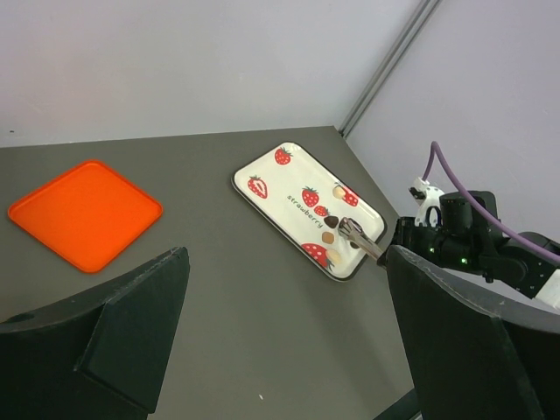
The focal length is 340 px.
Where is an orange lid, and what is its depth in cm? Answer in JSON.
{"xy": [88, 213], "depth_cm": 60.8}
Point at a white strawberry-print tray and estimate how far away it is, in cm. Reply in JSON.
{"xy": [292, 190], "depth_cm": 83.6}
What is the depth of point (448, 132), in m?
0.837
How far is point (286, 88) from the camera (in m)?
0.852
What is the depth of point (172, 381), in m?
0.508
